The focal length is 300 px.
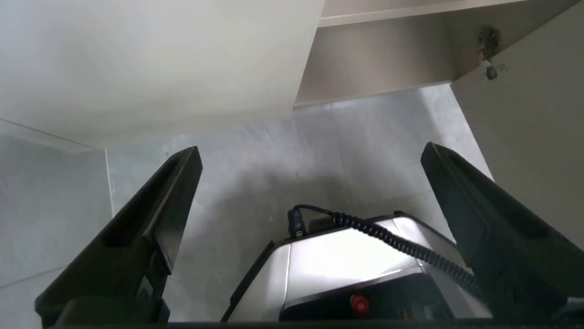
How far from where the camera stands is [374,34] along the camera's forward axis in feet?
2.15

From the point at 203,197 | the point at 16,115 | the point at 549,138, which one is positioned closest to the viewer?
the point at 16,115

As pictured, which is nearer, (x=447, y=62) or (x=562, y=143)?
(x=562, y=143)

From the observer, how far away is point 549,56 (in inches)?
18.23

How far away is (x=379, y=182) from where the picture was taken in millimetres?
739

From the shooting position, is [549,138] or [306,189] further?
[306,189]

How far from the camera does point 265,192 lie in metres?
0.71

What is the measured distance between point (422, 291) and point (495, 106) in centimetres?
38.6

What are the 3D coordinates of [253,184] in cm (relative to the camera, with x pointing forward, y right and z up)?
(70.5, -9.0, -3.7)

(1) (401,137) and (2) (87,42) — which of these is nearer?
(2) (87,42)

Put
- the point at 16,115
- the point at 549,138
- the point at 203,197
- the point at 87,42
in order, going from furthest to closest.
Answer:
the point at 203,197 → the point at 549,138 → the point at 16,115 → the point at 87,42

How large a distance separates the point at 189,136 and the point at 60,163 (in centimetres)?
25.4

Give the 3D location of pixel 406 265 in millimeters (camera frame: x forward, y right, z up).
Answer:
(479, 186, -156)

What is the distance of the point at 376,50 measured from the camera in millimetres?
651

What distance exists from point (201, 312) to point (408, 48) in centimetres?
74.5

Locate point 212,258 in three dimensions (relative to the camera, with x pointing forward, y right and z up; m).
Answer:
(0.676, -0.180, -0.204)

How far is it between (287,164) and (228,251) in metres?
0.25

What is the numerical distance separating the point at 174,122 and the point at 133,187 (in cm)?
24.4

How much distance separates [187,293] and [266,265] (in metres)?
0.30

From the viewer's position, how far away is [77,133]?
464 mm

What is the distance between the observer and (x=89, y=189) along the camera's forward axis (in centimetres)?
58.5

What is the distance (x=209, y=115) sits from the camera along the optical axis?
20.48 inches

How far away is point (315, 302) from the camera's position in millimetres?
469
